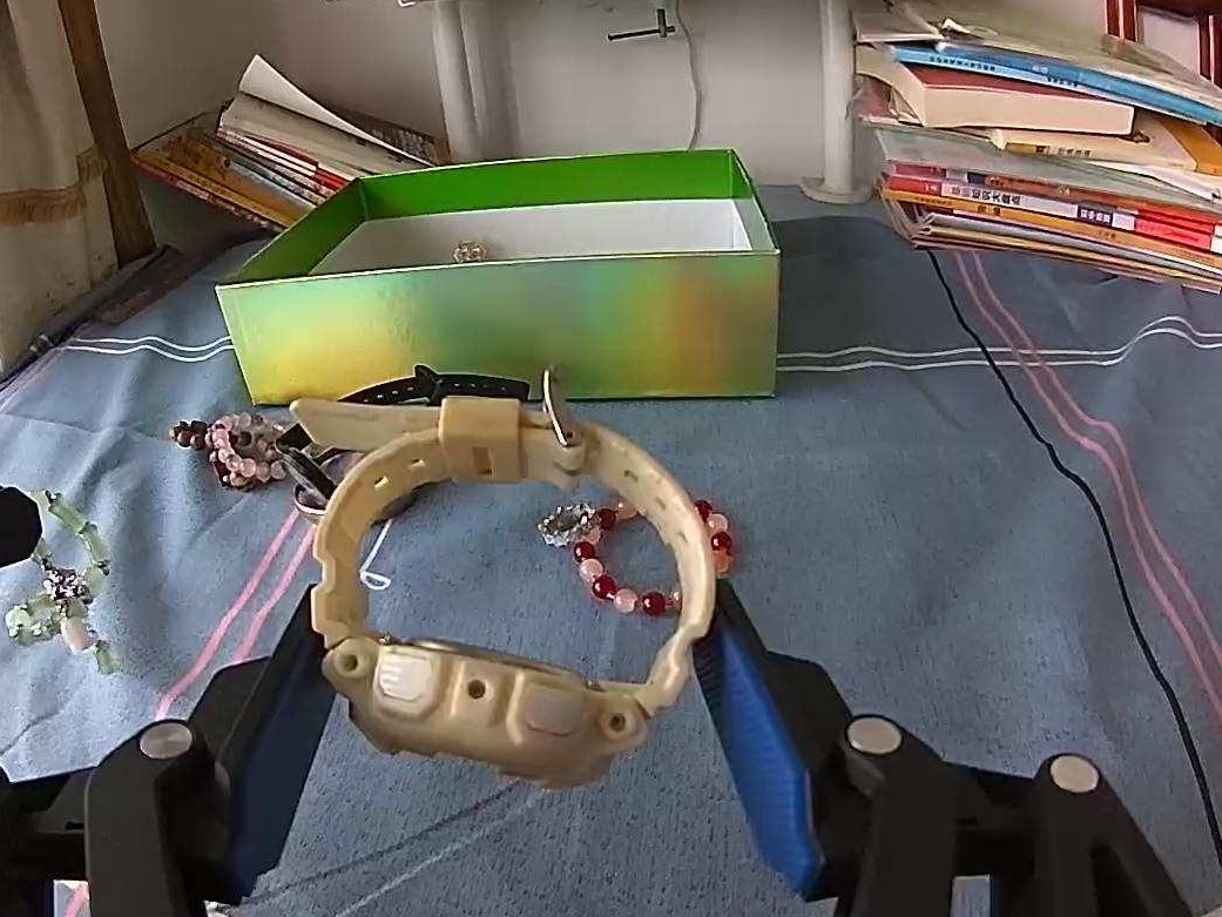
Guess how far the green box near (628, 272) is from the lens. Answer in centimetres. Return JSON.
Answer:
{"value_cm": 30.6}
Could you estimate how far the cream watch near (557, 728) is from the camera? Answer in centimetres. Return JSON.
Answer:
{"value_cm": 8.9}
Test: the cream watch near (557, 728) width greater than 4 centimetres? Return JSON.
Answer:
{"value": true}
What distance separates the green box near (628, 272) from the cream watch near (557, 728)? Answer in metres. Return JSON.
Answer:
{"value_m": 0.243}
